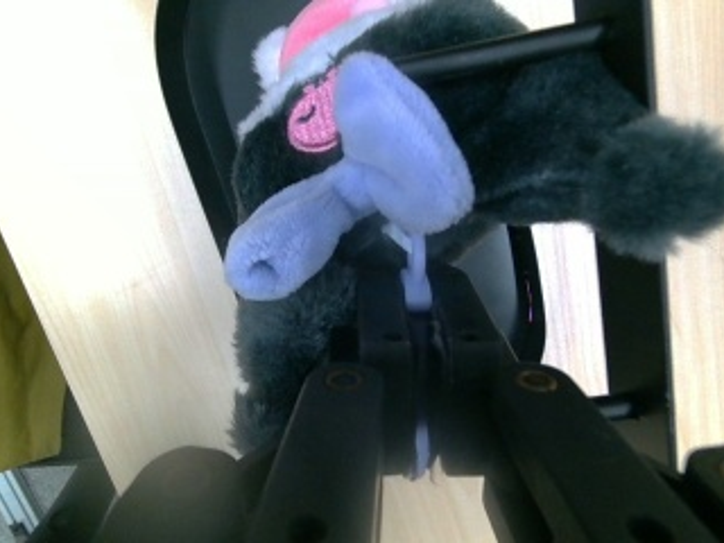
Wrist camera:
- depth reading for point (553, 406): 6.5 centimeters
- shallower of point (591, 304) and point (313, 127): point (313, 127)
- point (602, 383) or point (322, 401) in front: point (322, 401)
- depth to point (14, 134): 27.5 centimeters
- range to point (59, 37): 25.8 centimeters
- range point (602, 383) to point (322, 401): 27.7 centimeters
